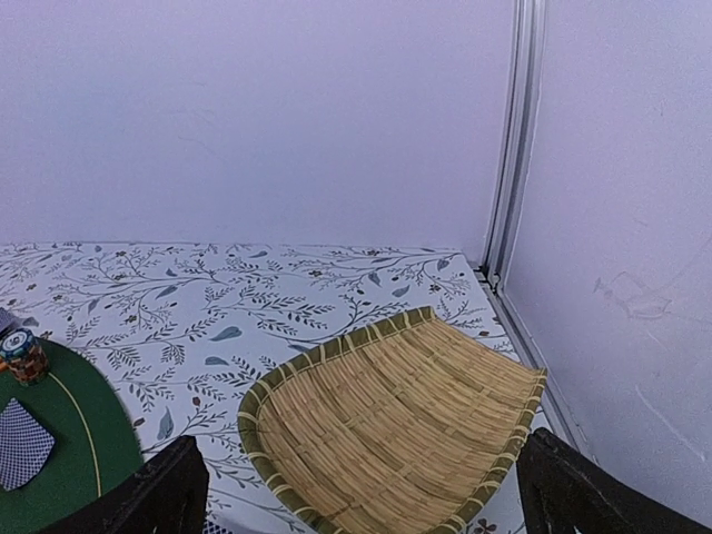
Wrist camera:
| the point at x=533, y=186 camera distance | 43.0 cm |
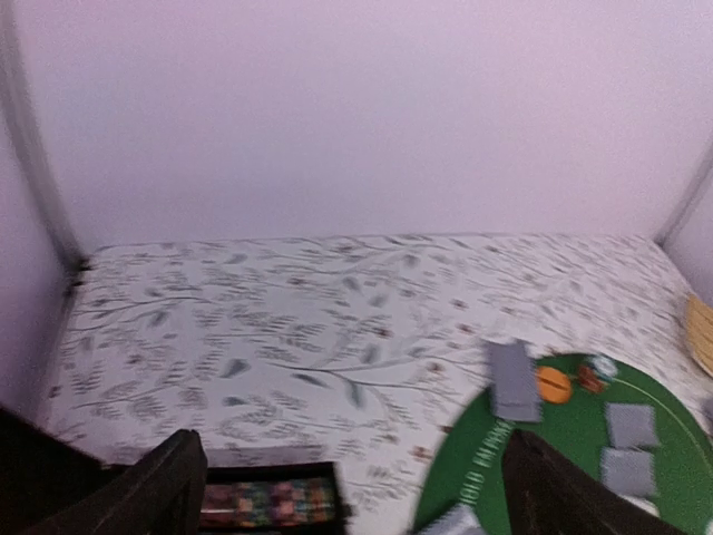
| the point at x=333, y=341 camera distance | 42.1 cm |
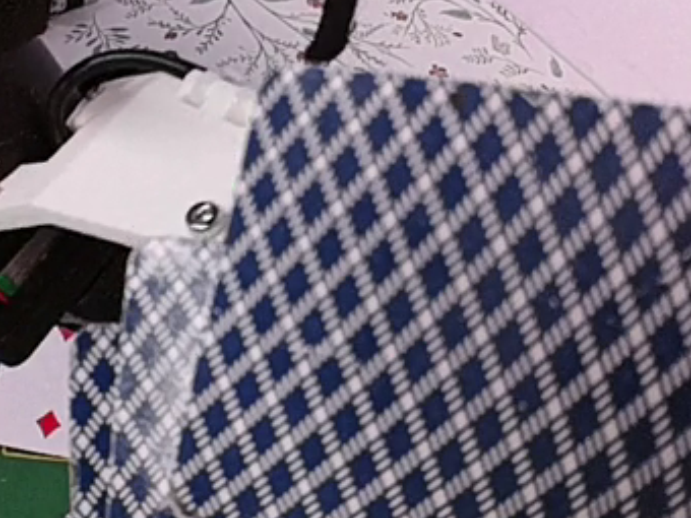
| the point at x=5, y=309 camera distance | 14.7 cm |
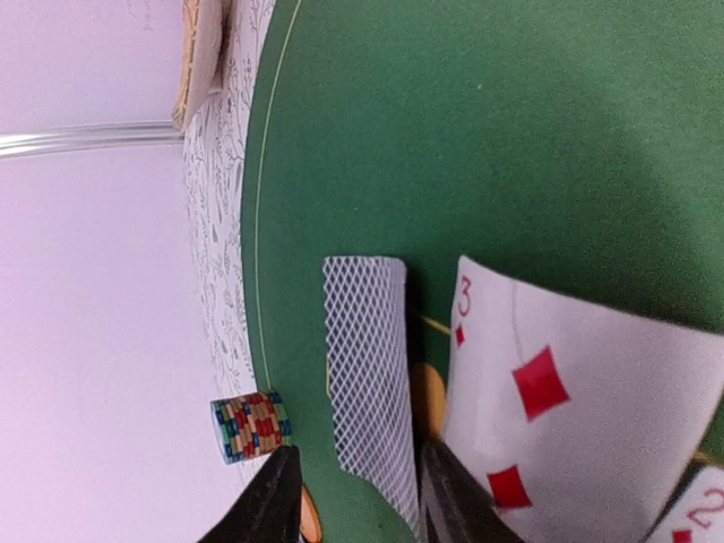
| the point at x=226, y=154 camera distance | 29.0 cm |
